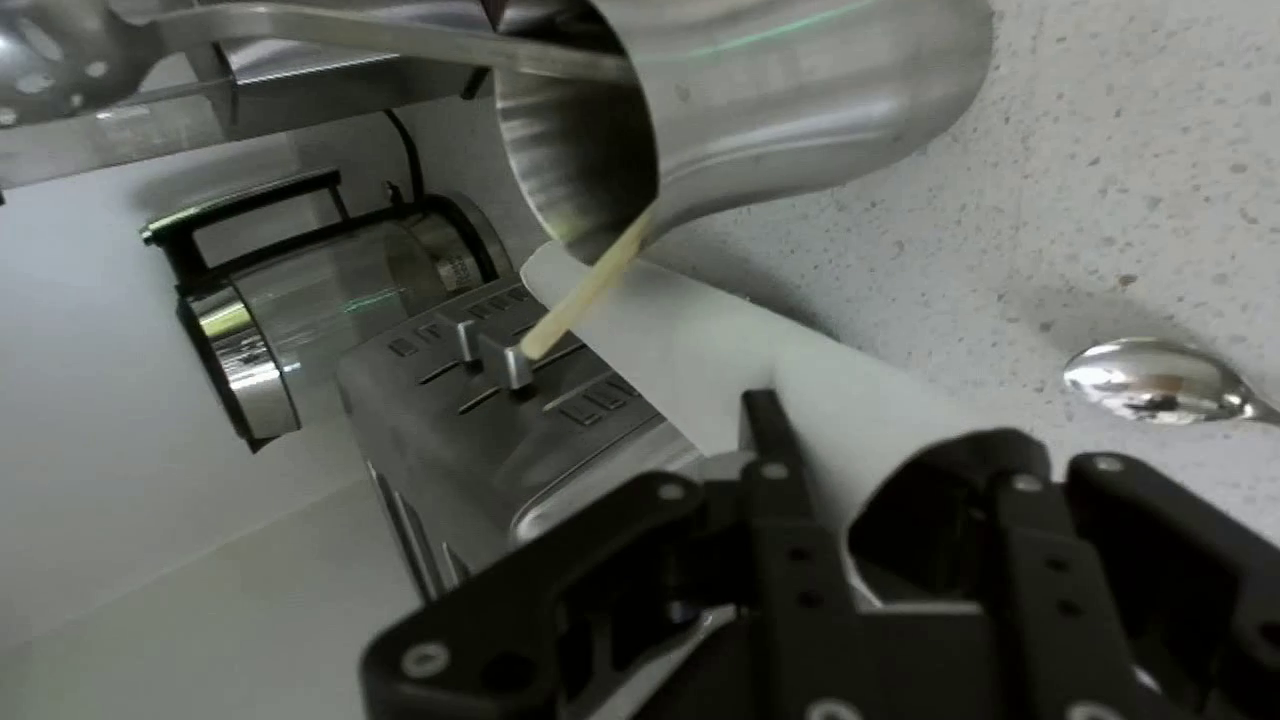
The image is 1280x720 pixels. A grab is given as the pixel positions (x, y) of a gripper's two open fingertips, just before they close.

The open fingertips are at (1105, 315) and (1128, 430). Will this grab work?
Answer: Yes

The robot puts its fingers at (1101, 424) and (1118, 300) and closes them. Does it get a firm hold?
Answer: Yes

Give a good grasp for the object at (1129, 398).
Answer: [[1149, 438], [1169, 314]]

